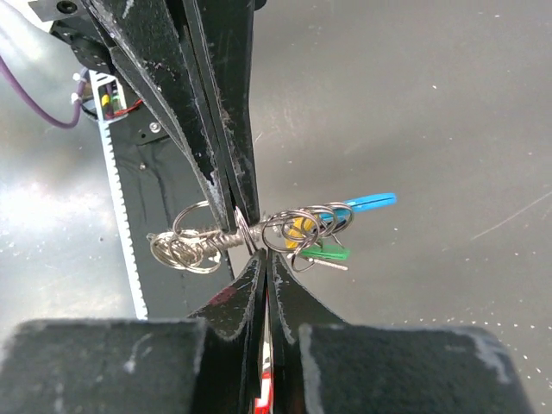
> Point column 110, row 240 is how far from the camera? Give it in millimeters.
427 mm
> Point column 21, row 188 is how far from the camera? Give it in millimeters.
462 mm
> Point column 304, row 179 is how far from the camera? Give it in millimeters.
397 mm
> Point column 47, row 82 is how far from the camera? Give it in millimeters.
477 mm
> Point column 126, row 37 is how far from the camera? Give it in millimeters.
70 mm
